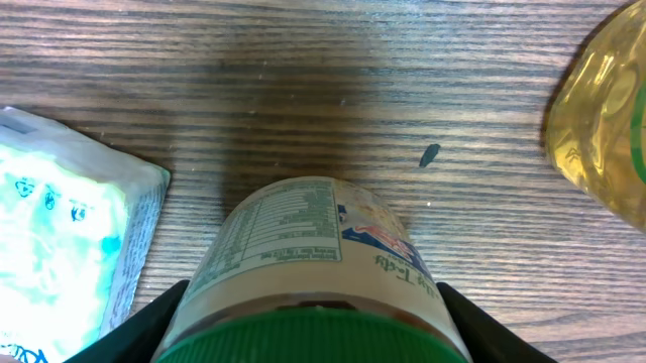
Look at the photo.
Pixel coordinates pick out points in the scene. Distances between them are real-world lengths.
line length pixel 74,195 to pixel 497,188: 12.6 cm.
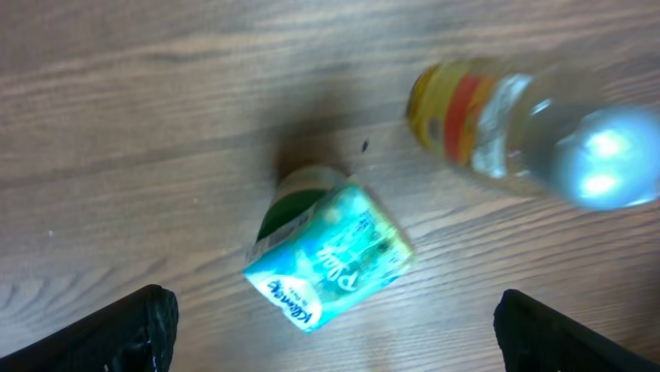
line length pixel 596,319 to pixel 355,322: 22.3 cm.
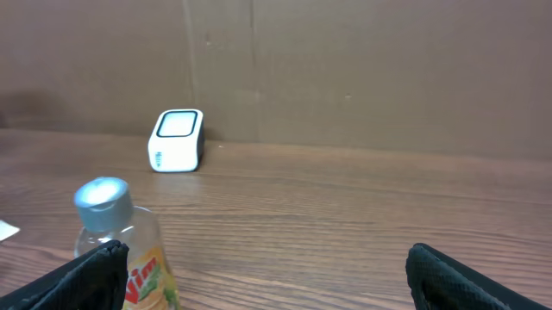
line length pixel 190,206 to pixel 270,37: 35.8 cm.
